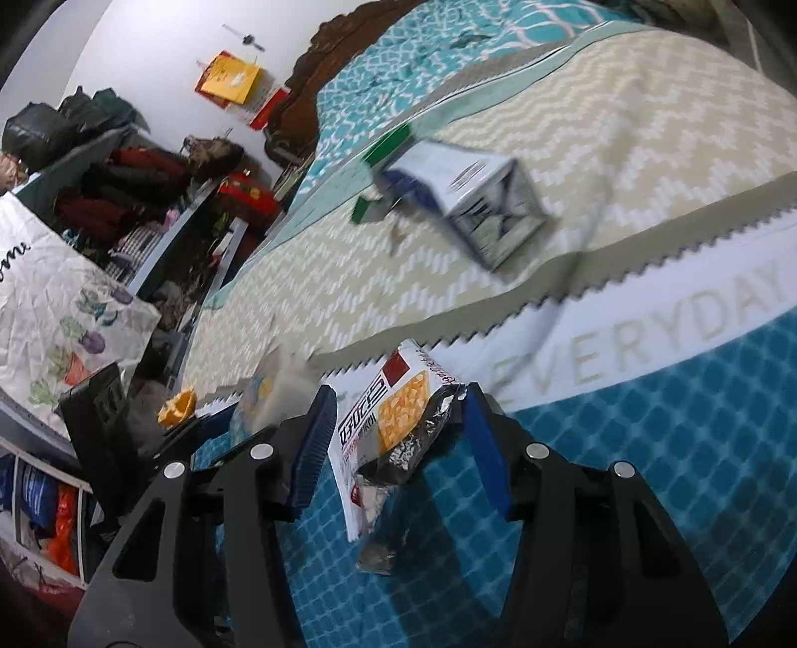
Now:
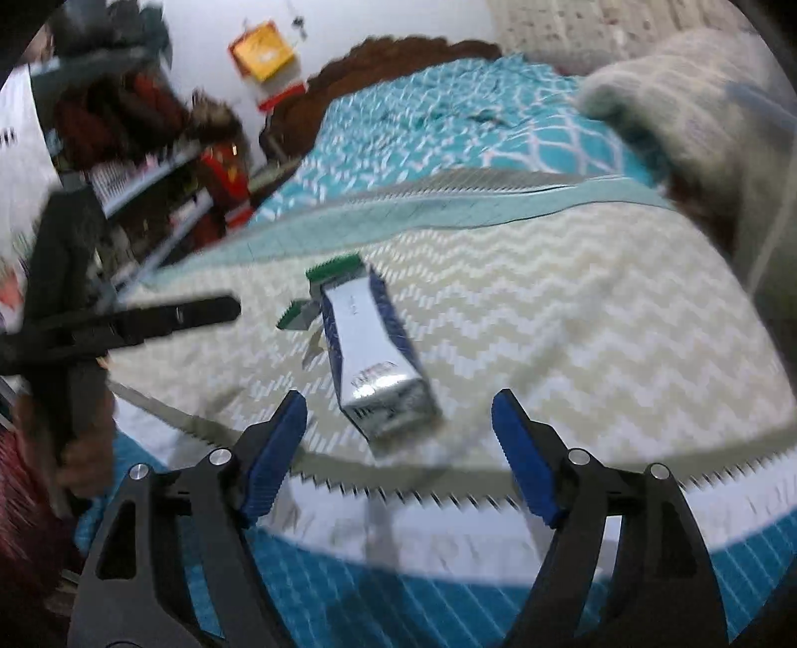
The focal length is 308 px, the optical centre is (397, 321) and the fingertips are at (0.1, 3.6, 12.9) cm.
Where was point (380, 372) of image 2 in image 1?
[473, 171]
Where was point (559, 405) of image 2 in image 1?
[656, 167]
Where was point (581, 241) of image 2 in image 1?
[598, 66]
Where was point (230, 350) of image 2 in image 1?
[311, 293]
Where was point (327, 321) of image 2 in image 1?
[402, 184]
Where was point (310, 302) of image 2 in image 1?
[376, 201]
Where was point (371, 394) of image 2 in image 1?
[473, 189]
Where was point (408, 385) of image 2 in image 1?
[509, 167]
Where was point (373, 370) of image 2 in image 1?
[465, 173]
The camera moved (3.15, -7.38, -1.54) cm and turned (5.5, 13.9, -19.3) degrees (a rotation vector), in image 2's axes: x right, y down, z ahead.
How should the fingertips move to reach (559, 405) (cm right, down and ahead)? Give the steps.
Match in image 1: (656, 167)
Lens distortion: too large to triangulate
Estimated depth ≈ 15.8 cm
Right of the camera ≈ 9.4 cm
Down from the camera ≈ 5.0 cm
Offset = (right, down, depth) - fingertips = (9.4, 5.0, 15.8) - (0.1, 3.6, 12.9) = (9.3, 1.4, 2.9) cm
Between the fingers? no
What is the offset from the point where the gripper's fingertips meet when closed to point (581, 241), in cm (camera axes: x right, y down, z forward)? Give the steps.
Match in image 1: (598, 66)
Lens distortion: too large to triangulate
Estimated depth ≈ 24.8 cm
Right of the camera ≈ 17.4 cm
Down from the camera ≈ -7.6 cm
Offset = (right, down, depth) - fingertips = (17.4, -7.6, 24.8) - (0.1, 3.6, 12.9) = (17.3, -11.2, 11.9) cm
Between the fingers? no
